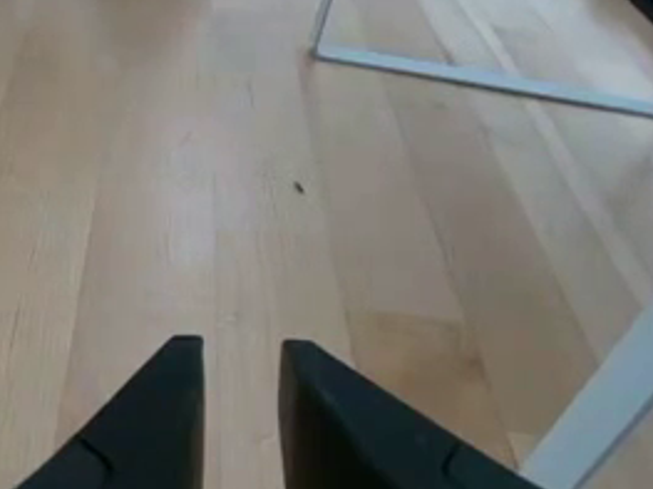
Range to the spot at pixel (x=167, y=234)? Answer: Estimated at 29.7 cm.
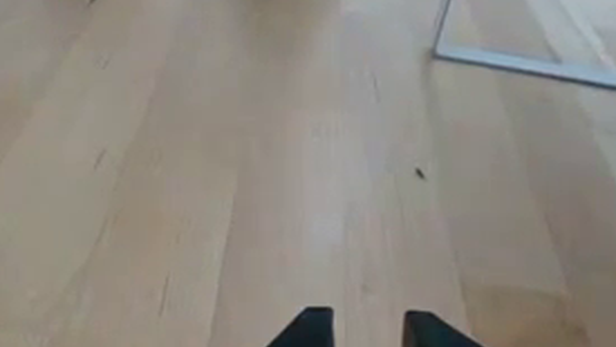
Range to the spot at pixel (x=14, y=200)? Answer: Estimated at 27.8 cm.
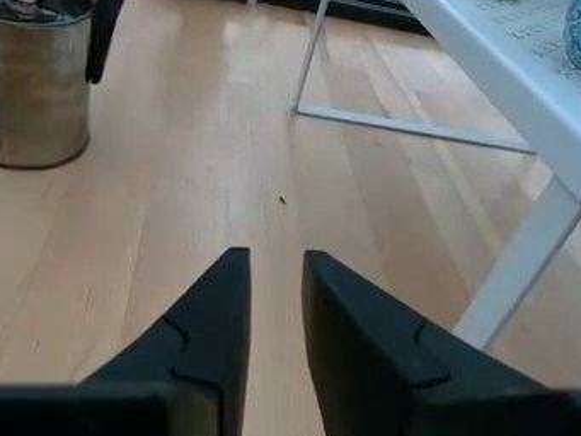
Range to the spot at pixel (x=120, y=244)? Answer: Estimated at 28.8 cm.
